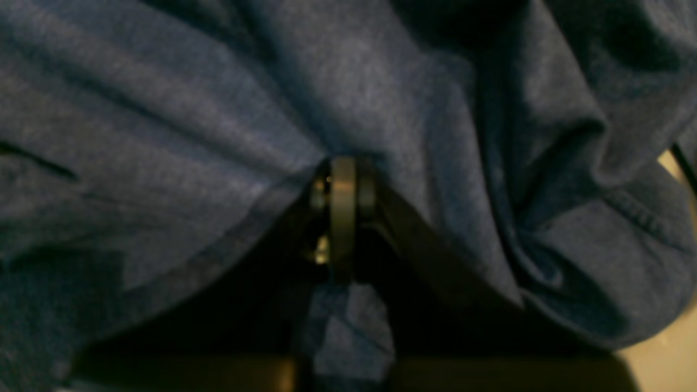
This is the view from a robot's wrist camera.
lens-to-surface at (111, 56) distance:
0.096m
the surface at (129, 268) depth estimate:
0.102m
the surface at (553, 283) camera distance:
0.123m
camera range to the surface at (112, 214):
0.100m
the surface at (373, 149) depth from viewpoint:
0.106m
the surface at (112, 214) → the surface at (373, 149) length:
0.091m
